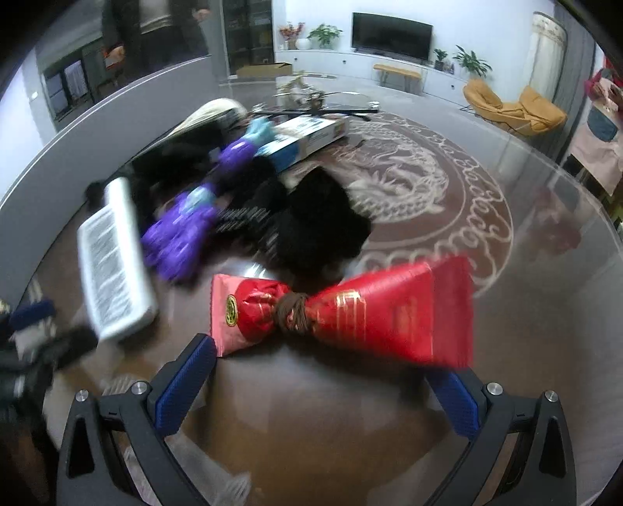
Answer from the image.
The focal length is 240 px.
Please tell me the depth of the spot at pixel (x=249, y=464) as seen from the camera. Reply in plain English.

That's 7.8 cm.

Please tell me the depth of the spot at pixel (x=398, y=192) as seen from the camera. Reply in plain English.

That's 17.6 cm.

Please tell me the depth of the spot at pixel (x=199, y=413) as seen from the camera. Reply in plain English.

That's 9.0 cm.

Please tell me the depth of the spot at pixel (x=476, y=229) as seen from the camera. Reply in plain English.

That's 15.6 cm.

